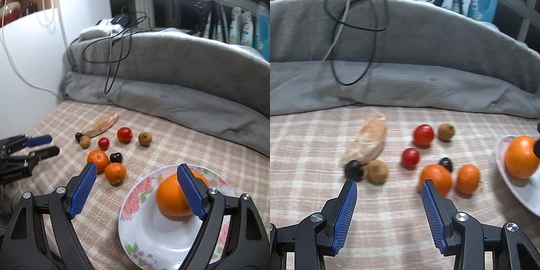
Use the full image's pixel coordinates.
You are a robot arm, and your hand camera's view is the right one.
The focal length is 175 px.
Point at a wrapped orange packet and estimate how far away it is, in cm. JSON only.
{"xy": [368, 141], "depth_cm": 21.8}
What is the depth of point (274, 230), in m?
0.061
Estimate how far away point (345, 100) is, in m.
0.296
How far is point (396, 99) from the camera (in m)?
0.314
